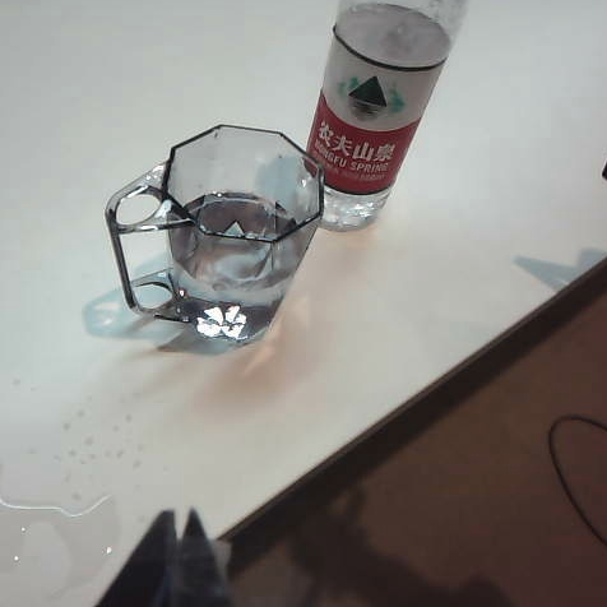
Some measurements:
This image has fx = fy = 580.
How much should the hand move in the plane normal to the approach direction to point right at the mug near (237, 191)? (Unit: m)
right: 0.008 meters, then down: 0.026 meters

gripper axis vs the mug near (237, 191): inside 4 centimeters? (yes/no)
yes

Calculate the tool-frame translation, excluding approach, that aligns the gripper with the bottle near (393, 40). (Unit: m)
right: 0.091 meters, then up: 0.051 meters

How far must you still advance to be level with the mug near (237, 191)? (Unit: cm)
25.6 centimeters

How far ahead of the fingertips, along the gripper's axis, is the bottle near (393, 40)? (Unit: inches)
10.8 inches

